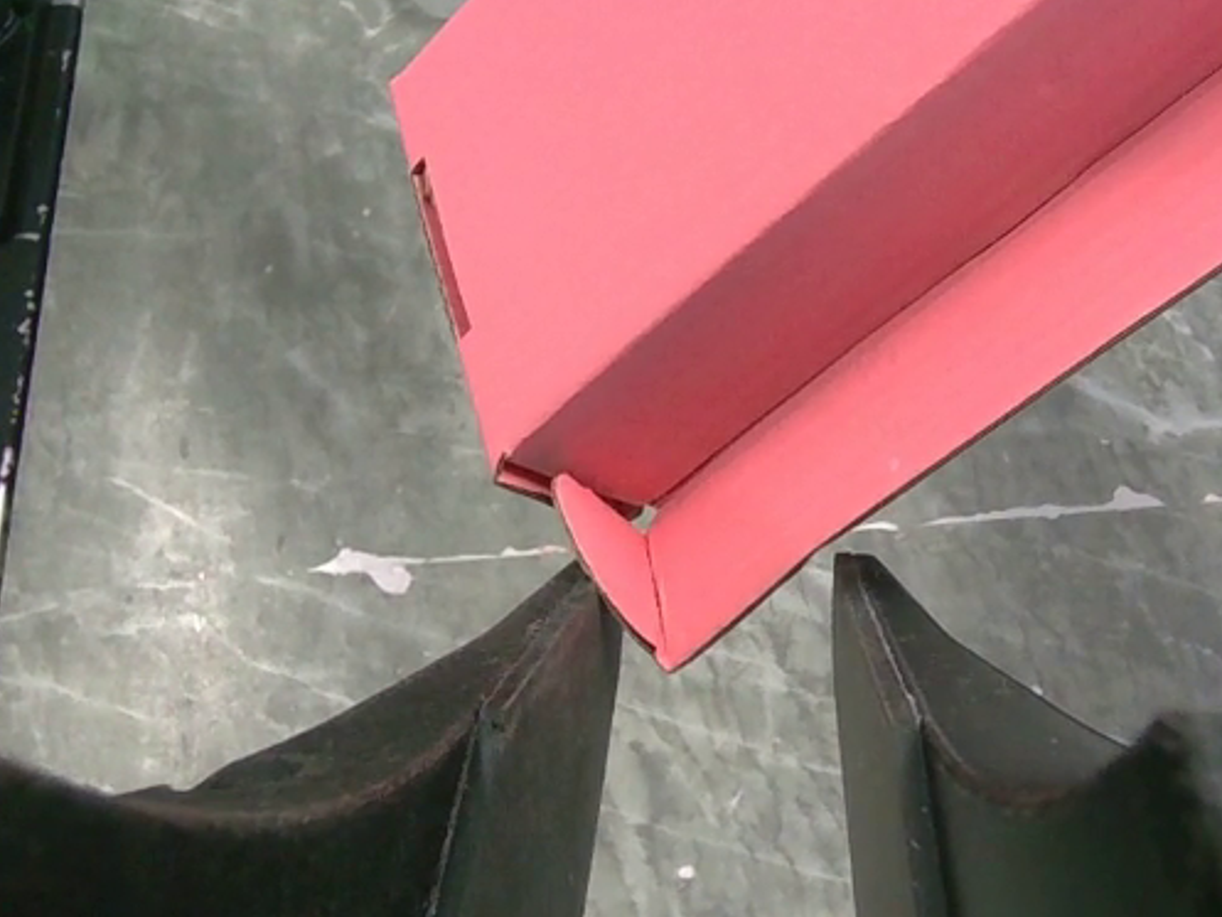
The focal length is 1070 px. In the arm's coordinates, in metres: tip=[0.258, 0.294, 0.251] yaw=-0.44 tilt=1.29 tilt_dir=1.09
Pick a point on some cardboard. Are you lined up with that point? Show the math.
Cardboard: at (847, 141)
Spot straight below the gripper: (728, 578)
Gap right in the picture ≈ 0.006 m
Gap up in the picture ≈ 0.030 m
Picture right, in the arm's axes = (cos(yaw), sin(yaw)) = (cos(-0.44), sin(-0.44)) = (0.905, -0.426)
Picture up, in the arm's axes = (-sin(yaw), cos(yaw)) = (0.426, 0.905)
Move = gap right * picture right + gap up * picture up = 0.006 * (0.905, -0.426) + 0.030 * (0.426, 0.905) = (0.018, 0.025) m
New position = tip + move = (0.258, 0.294) + (0.018, 0.025) = (0.276, 0.319) m
Distance to move = sqrt(0.018^2 + 0.025^2) = 0.031 m
Lined up (within 0.02 m)? 0.031 >= 0.02, so no
